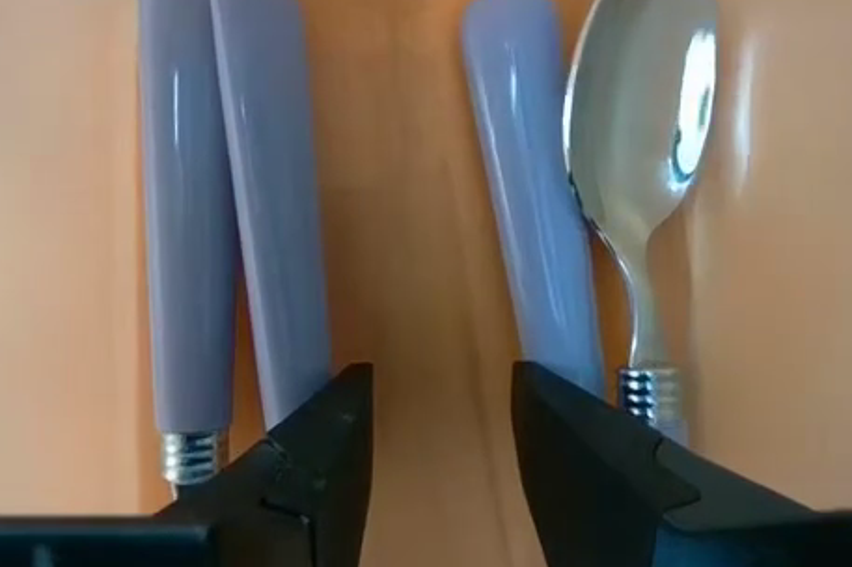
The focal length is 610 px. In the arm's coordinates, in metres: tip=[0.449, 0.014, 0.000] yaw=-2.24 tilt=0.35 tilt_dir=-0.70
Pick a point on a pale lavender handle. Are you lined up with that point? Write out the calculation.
Pale lavender handle: at (509, 23)
Where the gripper would land: (444, 386)
Gap right in the picture ≈ 0.010 m
Gap up in the picture ≈ 0.063 m
Picture right, in the arm's axes = (cos(yaw), sin(yaw)) = (cos(-2.24), sin(-2.24)) = (-0.620, -0.784)
Picture up, in the arm's axes = (-sin(yaw), cos(yaw)) = (0.784, -0.620)
Move = gap right * picture right + gap up * picture up = 0.010 * (-0.620, -0.784) + 0.063 * (0.784, -0.620) = (0.043, -0.047) m
Target = tip + move = (0.449, 0.014) + (0.043, -0.047) = (0.492, -0.033) m
Distance to move = sqrt(0.043^2 + (-0.047)^2) = 0.064 m
Lined up (within 0.02 m)? 0.064 >= 0.02, so no
